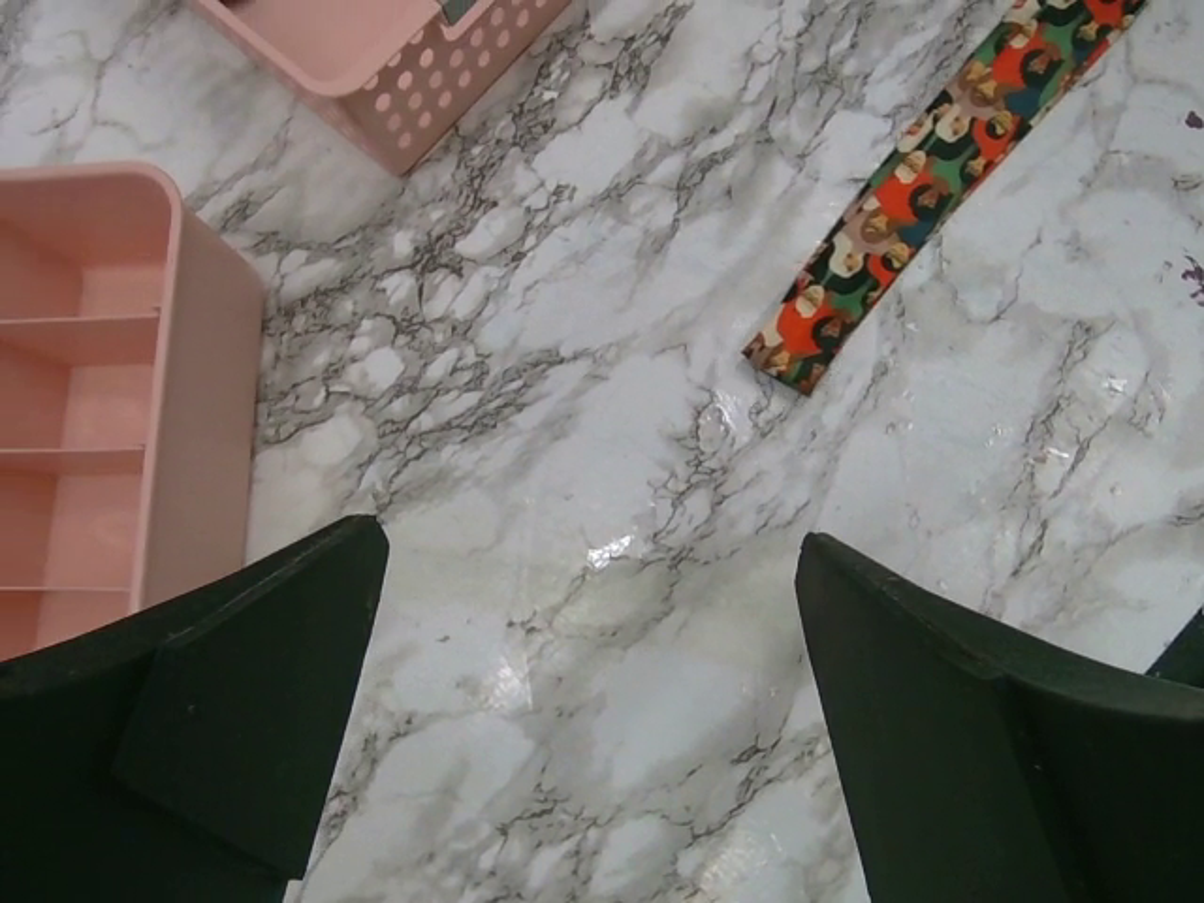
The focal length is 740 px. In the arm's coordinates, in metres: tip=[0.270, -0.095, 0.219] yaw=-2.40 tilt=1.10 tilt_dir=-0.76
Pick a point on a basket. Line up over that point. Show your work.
Basket: pixel (390, 70)
Going straight down, the gripper lands at: (649, 595)
Gap right in the image ≈ -0.105 m
Gap up in the image ≈ 0.227 m
Image right, in the arm's axes = (cos(yaw), sin(yaw)) = (cos(-2.40), sin(-2.40)) = (-0.737, -0.675)
Image up, in the arm's axes = (-sin(yaw), cos(yaw)) = (0.675, -0.737)
Move = gap right × image right + gap up × image up = -0.105 × (-0.737, -0.675) + 0.227 × (0.675, -0.737) = (0.231, -0.096) m
Target = tip + move = (0.270, -0.095) + (0.231, -0.096) = (0.501, -0.191) m
Length of the move = √(0.231² + (-0.096)²) = 0.250 m
Already lined up (within 0.02 m)? 0.250 ≥ 0.02, so no
